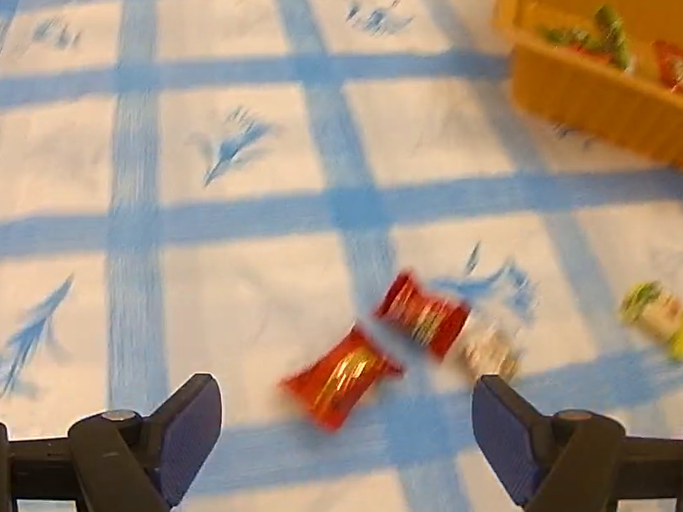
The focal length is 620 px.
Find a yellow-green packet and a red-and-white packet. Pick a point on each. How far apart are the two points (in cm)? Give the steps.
Yellow-green packet: pixel (660, 316), depth: about 29.1 cm
Red-and-white packet: pixel (431, 321), depth: about 26.5 cm
Offset in the image plane: about 12.6 cm
Depth offset = 29.1 - 26.5 = 2.6 cm
Straight-line distance = sqrt(offset in the image plane^2 + depth offset^2) = sqrt(12.6^2 + 2.6^2) = 12.9 cm
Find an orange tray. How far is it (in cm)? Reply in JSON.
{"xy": [631, 108], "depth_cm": 34.9}
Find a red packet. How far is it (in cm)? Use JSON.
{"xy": [341, 377], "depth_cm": 24.5}
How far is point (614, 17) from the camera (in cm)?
42.3
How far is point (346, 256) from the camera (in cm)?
30.2
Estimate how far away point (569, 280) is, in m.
0.311
